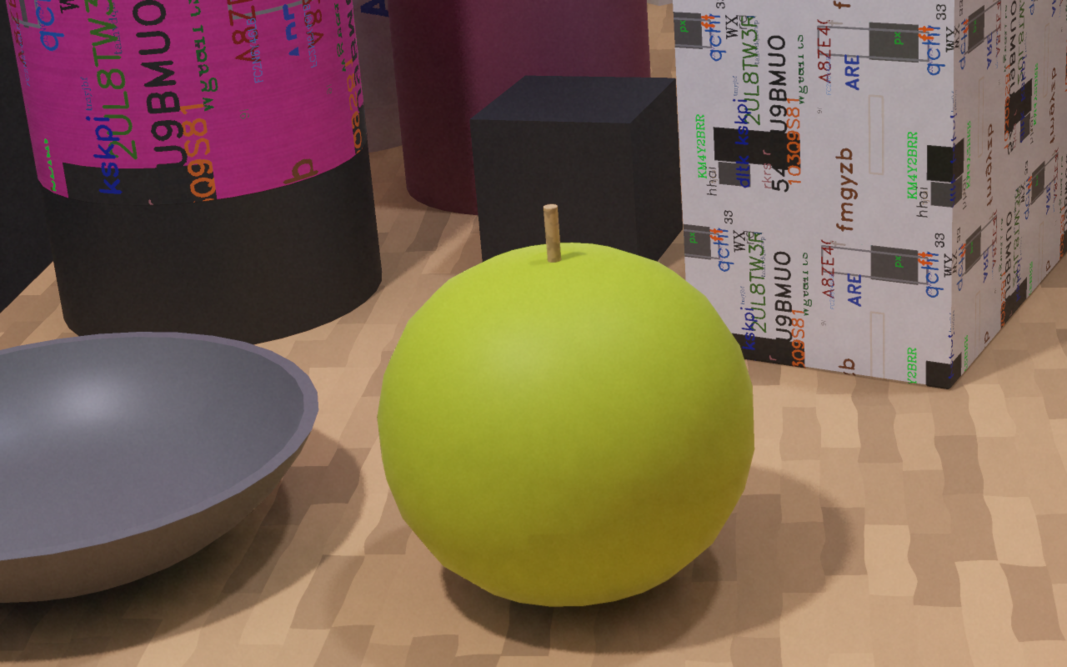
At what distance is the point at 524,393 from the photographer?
320 mm

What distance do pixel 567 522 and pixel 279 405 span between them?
4.10 inches

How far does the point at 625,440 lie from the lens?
0.320 meters

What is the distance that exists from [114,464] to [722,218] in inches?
5.89

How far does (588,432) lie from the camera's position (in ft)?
1.046

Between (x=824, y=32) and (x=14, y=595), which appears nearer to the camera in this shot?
(x=14, y=595)

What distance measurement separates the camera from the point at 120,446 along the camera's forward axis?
0.423 meters

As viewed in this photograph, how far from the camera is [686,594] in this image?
35.6 centimetres

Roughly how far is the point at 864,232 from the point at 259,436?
0.142m

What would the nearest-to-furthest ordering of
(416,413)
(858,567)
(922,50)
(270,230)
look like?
1. (416,413)
2. (858,567)
3. (922,50)
4. (270,230)

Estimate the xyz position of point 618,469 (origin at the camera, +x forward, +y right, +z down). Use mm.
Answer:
(320, 14, 23)

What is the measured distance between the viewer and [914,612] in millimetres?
344

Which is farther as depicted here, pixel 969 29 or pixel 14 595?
pixel 969 29

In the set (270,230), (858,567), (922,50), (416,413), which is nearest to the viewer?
(416,413)

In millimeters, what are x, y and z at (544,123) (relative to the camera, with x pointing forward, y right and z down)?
(499, 3, -55)

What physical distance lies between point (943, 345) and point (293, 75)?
0.564 feet

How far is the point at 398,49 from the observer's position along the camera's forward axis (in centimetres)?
57.3

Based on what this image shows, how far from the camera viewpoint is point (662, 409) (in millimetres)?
323

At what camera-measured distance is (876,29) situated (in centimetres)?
40.8

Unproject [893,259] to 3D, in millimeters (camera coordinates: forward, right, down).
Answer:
(426, 81, -17)

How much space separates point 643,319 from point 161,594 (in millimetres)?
114

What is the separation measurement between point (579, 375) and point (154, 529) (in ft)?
0.279
